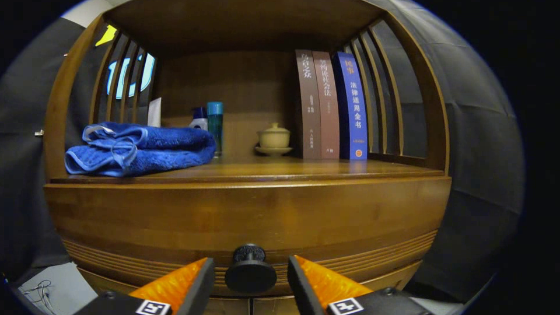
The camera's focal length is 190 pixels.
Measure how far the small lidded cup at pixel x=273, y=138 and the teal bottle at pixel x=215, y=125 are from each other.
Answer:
~13.0 centimeters
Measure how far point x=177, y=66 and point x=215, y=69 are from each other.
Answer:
~11.8 centimeters
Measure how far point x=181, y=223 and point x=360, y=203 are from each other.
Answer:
~16.6 centimeters
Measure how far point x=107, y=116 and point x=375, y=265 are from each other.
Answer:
~49.3 centimeters
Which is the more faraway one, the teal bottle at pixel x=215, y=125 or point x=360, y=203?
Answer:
The teal bottle at pixel x=215, y=125
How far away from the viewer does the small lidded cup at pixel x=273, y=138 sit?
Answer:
~40.6 centimeters
